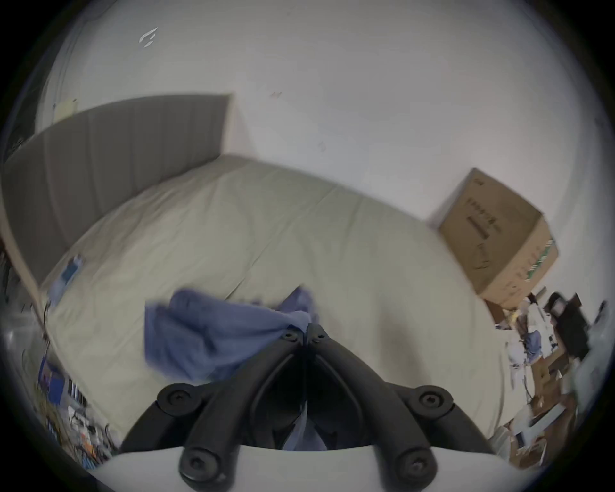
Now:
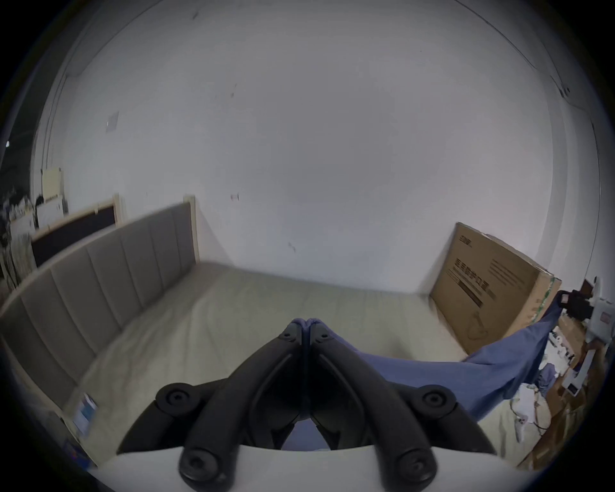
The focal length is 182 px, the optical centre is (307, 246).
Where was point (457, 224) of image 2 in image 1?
[473, 169]
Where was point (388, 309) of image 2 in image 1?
[403, 221]
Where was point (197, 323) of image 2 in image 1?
[223, 188]
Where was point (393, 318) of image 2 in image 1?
[407, 228]
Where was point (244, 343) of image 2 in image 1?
[271, 205]
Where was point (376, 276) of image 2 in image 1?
[394, 192]
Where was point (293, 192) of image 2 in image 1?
[333, 97]
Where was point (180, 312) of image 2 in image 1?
[205, 181]
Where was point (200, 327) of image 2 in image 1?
[226, 190]
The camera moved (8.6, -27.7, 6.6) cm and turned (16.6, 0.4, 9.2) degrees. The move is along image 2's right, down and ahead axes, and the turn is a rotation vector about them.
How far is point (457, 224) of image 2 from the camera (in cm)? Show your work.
Match in image 1: (473, 169)
Lens distortion: too large to triangulate
Estimated depth ≈ 82.7 cm
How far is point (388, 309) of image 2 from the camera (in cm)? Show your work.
Match in image 1: (403, 221)
Lens distortion: too large to triangulate
Estimated depth ≈ 83.0 cm
